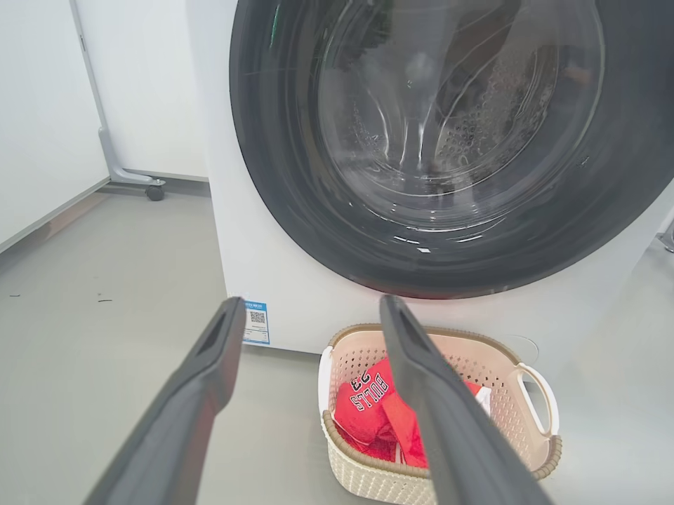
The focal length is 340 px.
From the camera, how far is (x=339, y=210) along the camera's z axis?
0.45 meters

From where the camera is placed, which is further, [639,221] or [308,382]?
[308,382]

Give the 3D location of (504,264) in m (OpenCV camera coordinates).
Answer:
(0.208, 0.015, 0.444)

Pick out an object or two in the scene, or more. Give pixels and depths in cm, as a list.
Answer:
- washing machine door [278, 174]: 42.0 cm

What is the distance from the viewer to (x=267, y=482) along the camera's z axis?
1.436 ft

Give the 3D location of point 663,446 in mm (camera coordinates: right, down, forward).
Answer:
(502, 298, 525)

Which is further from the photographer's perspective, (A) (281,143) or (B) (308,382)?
(B) (308,382)

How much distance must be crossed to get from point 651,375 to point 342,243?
2.117ft

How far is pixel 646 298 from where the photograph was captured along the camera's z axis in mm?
841

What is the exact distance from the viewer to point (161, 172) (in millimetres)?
1062

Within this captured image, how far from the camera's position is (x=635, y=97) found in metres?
0.34

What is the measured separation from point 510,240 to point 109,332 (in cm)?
62.8

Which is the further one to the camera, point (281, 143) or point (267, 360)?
point (267, 360)

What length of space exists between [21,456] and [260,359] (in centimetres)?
34.5

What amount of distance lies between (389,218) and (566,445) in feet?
1.40

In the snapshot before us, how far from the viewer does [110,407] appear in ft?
1.48

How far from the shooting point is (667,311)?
0.81 m

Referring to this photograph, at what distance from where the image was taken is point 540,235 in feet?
1.39
